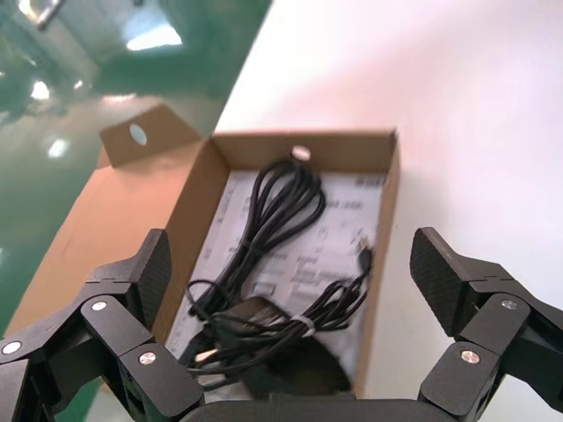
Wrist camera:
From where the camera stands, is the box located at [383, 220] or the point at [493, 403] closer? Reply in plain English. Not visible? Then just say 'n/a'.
It looks like the point at [493, 403] is nearer.
